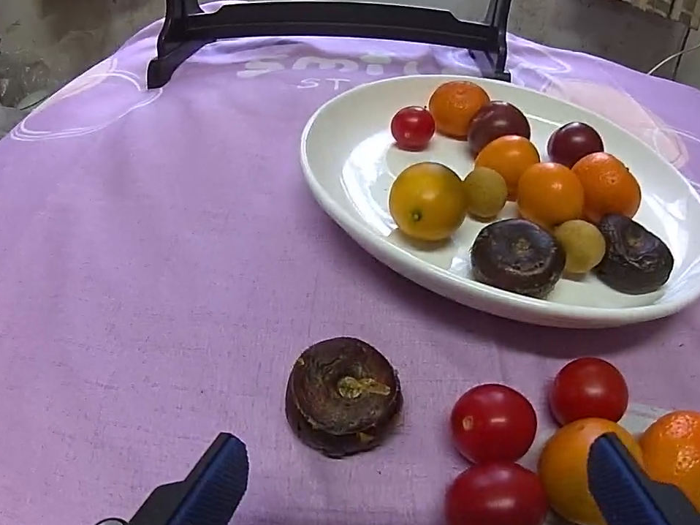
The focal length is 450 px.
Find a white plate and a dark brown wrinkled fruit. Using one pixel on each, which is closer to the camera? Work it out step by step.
White plate: at (351, 161), depth ≈ 25.9 cm
Dark brown wrinkled fruit: at (343, 395), depth ≈ 14.9 cm
Depths: 14.9 < 25.9
Closer to the camera: dark brown wrinkled fruit
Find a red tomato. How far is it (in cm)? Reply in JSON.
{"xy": [497, 504], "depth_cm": 12.2}
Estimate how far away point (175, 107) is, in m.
0.294
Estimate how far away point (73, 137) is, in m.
0.255
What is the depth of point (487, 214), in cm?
23.3
